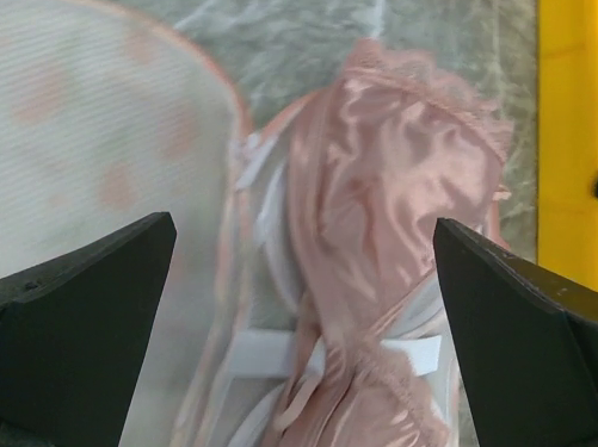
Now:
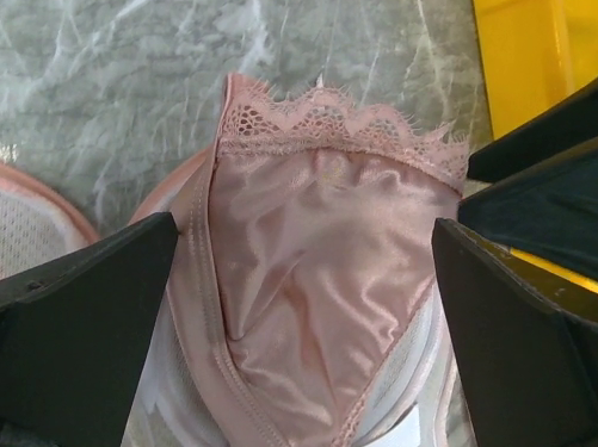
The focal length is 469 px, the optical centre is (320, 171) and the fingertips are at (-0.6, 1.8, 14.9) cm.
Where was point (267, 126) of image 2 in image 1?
[379, 63]
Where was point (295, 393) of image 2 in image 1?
[355, 270]
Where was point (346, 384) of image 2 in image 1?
[391, 286]
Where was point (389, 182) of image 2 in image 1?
[451, 134]
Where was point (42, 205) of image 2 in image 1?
[225, 90]
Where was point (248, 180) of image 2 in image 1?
[359, 94]
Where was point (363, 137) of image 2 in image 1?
[439, 93]
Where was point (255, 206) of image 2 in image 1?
[358, 114]
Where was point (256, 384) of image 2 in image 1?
[330, 253]
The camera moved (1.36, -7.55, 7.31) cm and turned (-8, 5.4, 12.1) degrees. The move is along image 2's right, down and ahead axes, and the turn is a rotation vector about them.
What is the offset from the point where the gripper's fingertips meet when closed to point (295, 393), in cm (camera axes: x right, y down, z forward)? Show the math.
Match in image 1: (355, 270)
Lens distortion: small
With the camera's turn undone = (355, 270) rotated by (8, -5.4, -12.1) degrees = (323, 199)
Disparity in y = 199 − 393 = -194 px
Pixels from centre = 199 − 171 = 28 px
Depth = (focal length × move down − pixels from centre × move ahead) ÷ disparity = (469 × (-7.55) − 28 × 7.31) ÷ (-194) = (-3540.95 − 204.68) ÷ (-194) = -3745.63 ÷ (-194) = 19.3 cm
Right of the camera ≈ -1.0 cm
Down from the camera ≈ 9.3 cm
Offset = (right, down, depth) − fingertips = (-1.0, 9.3, 19.3) − (-0.6, 1.8, 14.9) = (-0.4, 7.5, 4.4) cm
Is that point where the fingertips would close? no
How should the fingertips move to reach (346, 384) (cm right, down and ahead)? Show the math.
Match in image 1: (391, 286)
Lens distortion: small
With the camera's turn undone = (391, 286) rotated by (8, -5.4, -12.1) degrees = (360, 206)
Disparity in y = 206 − 384 = -178 px
Pixels from centre = 206 − 171 = 35 px
Depth = (focal length × move down − pixels from centre × move ahead) ÷ disparity = (469 × (-7.55) − 35 × 7.31) ÷ (-178) = (-3540.95 − 255.85) ÷ (-178) = -3796.8 ÷ (-178) = 21.3 cm
Right of the camera = (x − centre x) × depth ÷ focal length = (346 − 320) × 21.3 ÷ 469 = 1.2 cm
Down from the camera = (y − centre y) × depth ÷ focal length = (384 − 171) × 21.3 ÷ 469 = 9.7 cm
Offset = (right, down, depth) − fingertips = (1.2, 9.7, 21.3) − (-0.6, 1.8, 14.9) = (1.8, 7.9, 6.4) cm
Is that point where the fingertips would close? no
